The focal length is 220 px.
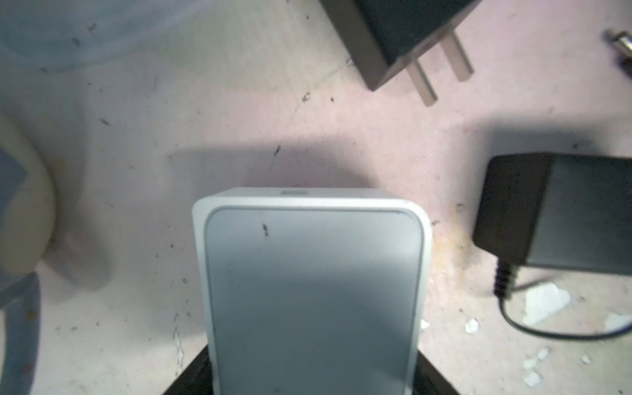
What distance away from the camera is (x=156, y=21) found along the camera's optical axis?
87mm

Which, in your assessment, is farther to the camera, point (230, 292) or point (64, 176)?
point (64, 176)

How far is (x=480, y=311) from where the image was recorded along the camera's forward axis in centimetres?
10.2

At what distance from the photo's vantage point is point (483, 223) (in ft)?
0.291

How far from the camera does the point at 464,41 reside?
0.083 m

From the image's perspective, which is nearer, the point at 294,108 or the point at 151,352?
the point at 294,108

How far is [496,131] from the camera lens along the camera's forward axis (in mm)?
88

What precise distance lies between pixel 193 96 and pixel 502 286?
14.3cm

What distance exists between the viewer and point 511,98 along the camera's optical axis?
85 mm

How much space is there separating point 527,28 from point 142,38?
0.146 meters

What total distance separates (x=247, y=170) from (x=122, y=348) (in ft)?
0.366

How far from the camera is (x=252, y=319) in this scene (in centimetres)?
7.3

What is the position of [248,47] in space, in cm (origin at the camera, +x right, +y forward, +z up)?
(-2.3, 8.7, 6.2)

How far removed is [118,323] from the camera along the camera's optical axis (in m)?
0.113

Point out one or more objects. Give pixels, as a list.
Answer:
- small white switch (311,290)

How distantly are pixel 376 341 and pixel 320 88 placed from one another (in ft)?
0.292

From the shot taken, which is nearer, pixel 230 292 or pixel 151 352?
pixel 230 292

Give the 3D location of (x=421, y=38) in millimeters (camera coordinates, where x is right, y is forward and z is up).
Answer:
(31, 61, 46)
